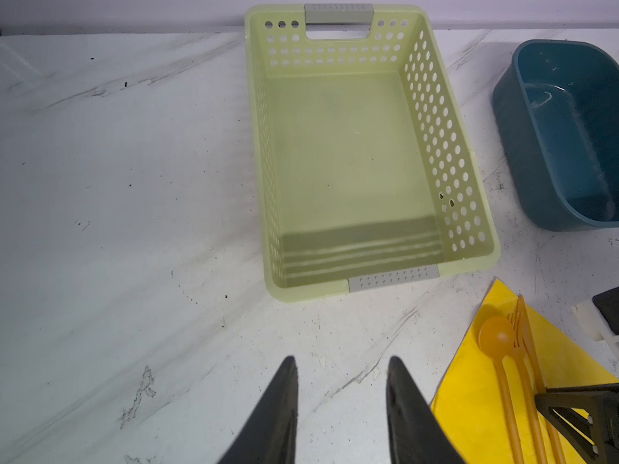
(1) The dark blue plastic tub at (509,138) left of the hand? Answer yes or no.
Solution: no
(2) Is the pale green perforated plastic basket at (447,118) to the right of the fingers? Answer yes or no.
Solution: yes
